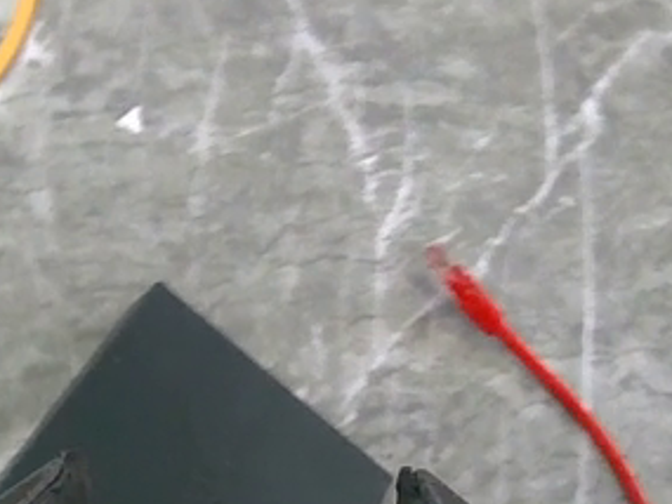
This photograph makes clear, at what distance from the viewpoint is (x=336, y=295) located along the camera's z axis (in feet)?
1.112

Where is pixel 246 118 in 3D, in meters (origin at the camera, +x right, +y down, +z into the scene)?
(-0.033, -0.048, 0.347)

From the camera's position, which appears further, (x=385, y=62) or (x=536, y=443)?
(x=385, y=62)

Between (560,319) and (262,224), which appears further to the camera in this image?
(560,319)

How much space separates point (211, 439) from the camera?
26.5 cm

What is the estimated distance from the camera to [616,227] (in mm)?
435

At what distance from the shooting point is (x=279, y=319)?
32.2cm

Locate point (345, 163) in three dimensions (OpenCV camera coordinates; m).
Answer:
(0.003, -0.033, 0.363)

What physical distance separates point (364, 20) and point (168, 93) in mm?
103

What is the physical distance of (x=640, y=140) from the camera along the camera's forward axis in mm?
467

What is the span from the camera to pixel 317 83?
37.1 centimetres

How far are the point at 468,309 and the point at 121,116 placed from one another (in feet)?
0.494

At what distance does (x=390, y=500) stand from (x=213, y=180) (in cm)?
12.9

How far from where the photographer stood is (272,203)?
339 mm

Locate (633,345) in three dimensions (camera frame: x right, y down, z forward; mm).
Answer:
(131, 42, 413)

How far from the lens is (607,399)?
39.3cm

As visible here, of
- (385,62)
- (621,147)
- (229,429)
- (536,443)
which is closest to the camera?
(229,429)

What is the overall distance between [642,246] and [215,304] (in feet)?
0.734

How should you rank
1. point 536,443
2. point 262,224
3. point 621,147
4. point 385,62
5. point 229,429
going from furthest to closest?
point 621,147 → point 385,62 → point 536,443 → point 262,224 → point 229,429

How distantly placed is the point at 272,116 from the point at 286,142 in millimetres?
11

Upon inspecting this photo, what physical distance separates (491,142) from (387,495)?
0.168 metres

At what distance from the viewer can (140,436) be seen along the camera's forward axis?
0.834 ft
